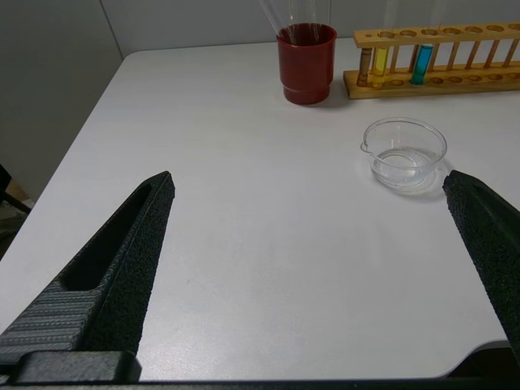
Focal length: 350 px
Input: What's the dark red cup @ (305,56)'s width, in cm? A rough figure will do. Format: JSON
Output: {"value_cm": 7}
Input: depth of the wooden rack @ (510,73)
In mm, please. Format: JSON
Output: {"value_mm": 508}
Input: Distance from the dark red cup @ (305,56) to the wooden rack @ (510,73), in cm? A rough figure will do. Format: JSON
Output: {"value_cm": 31}
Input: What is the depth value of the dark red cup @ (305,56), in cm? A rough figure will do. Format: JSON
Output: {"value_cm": 45}
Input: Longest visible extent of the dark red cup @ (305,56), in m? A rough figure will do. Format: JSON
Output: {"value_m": 0.11}
